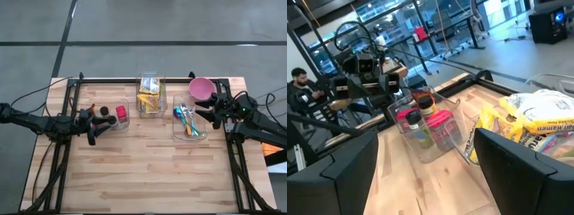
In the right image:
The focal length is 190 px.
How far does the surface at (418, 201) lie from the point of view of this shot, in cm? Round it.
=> 40 centimetres
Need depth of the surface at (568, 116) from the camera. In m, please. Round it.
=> 0.33 metres
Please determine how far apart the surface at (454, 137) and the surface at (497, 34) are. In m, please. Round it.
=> 4.94 metres
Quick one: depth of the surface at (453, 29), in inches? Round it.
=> 184 inches
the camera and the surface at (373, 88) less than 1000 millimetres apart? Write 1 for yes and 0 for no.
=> 1
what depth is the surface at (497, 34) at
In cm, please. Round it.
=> 483 centimetres
